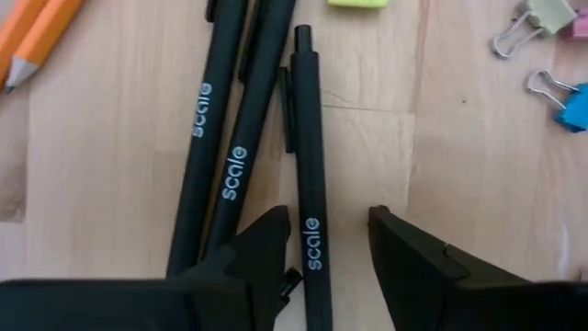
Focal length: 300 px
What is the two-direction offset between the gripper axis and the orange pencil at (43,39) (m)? Jog 0.089 m left and 0.061 m up.
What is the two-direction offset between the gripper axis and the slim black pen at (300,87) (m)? Jog 0.009 m left and 0.047 m up.
